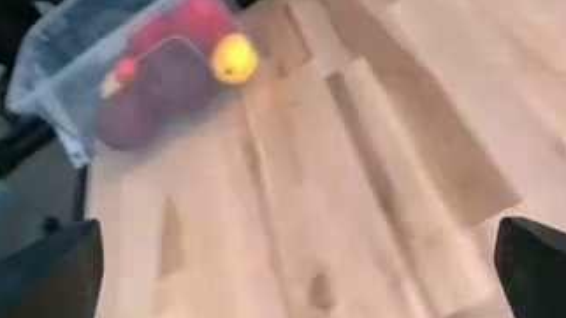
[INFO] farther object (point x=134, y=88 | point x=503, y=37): Point x=134, y=88.
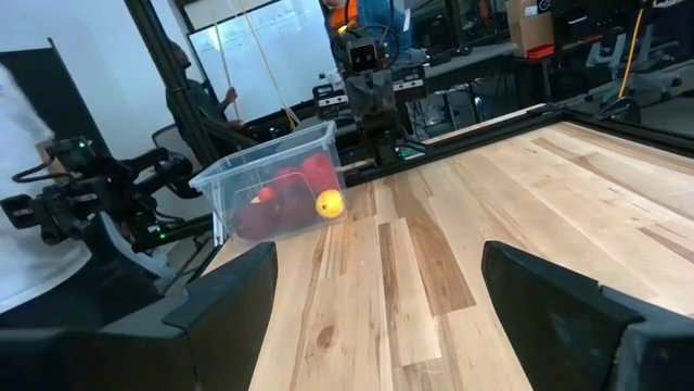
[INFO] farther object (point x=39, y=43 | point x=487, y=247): Point x=39, y=43.
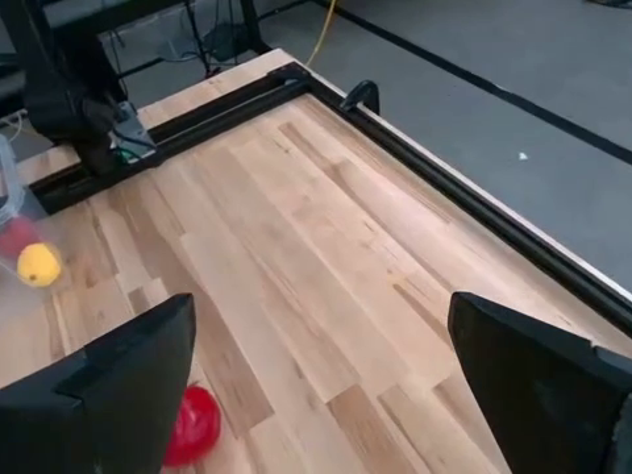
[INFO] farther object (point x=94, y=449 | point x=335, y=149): Point x=335, y=149.
